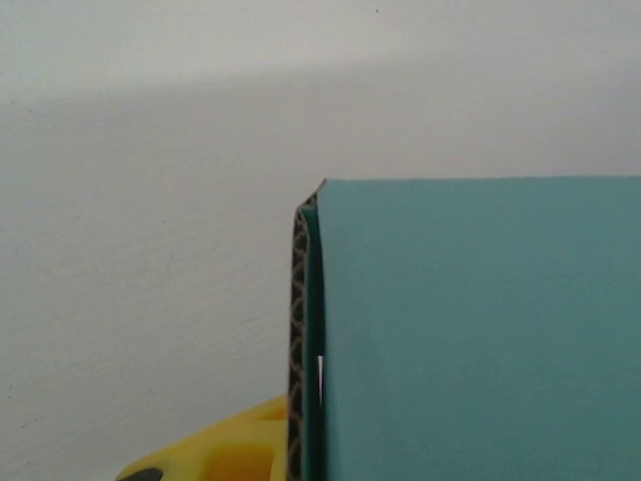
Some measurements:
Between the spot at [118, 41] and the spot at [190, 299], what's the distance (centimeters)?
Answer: Approximately 10.5 cm
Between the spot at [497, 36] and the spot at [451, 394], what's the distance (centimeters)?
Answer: Approximately 28.1 cm
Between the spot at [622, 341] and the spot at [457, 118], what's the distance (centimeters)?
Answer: Approximately 19.9 cm
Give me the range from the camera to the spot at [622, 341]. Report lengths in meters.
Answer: Approximately 0.067 m
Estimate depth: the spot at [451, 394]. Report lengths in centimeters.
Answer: Approximately 6.1 cm
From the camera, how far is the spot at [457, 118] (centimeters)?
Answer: Approximately 24.8 cm
